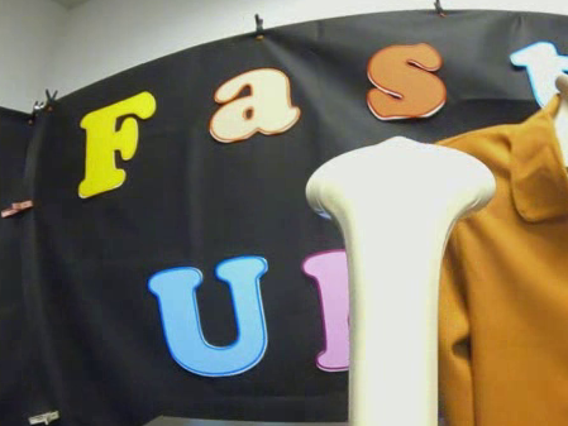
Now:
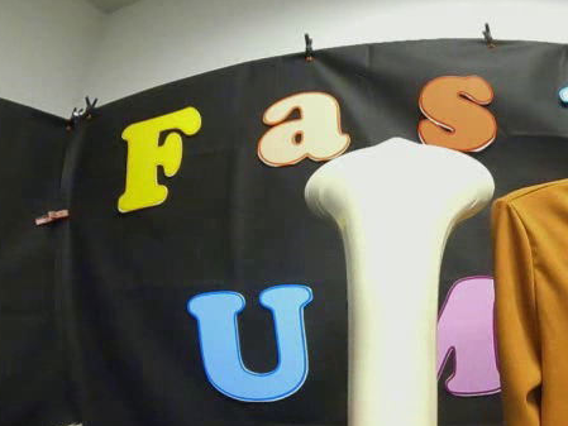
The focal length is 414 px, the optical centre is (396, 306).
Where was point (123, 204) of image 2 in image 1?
[83, 190]
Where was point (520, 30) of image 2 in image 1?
[471, 0]
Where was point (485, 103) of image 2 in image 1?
[433, 69]
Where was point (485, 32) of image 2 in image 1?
[435, 2]
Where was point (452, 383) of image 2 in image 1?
hidden
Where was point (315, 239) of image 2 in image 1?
[271, 213]
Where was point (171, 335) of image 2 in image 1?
[133, 314]
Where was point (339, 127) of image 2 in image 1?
[289, 100]
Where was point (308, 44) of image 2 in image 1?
[258, 24]
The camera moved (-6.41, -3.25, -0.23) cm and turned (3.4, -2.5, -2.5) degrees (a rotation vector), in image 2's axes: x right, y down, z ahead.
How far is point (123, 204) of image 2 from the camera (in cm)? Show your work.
Match in image 1: (83, 190)
Lens distortion: too large to triangulate
Depth ≈ 94.0 cm
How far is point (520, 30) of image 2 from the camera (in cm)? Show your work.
Match in image 1: (471, 0)
Lens distortion: too large to triangulate
Depth ≈ 97.9 cm
